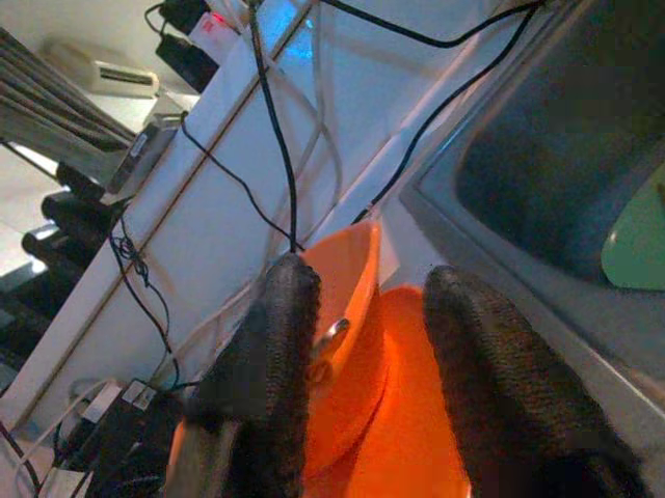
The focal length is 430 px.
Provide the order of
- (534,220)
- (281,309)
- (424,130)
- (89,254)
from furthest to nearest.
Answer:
(89,254) → (424,130) → (534,220) → (281,309)

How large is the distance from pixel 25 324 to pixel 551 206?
726mm

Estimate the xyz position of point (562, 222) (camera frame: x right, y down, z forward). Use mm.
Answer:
(226, -28, 417)

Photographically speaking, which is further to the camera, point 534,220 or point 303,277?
point 534,220

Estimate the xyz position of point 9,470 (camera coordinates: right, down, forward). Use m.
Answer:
(-0.475, 0.321, 0.608)

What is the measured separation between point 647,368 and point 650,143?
15.21 inches

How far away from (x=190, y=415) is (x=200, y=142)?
470 millimetres

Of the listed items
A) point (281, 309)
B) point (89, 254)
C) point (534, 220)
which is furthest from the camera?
point (89, 254)

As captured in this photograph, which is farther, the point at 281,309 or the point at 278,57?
the point at 278,57

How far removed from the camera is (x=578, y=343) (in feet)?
0.49

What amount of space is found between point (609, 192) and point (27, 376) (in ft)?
2.59

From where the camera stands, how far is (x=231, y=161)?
0.51 meters

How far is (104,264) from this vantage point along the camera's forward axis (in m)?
0.54

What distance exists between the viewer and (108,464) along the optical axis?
51.6 centimetres

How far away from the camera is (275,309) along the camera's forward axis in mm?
76

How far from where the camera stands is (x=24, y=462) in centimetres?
59.2

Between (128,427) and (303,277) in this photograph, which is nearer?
(303,277)

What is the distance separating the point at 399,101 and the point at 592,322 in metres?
0.40

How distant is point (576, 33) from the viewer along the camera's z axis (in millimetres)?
397

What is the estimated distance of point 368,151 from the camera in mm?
518

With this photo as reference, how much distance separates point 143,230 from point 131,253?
0.05 m

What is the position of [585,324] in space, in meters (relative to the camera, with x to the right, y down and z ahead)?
(0.091, 0.027, 0.153)

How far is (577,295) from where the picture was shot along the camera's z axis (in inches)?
6.54
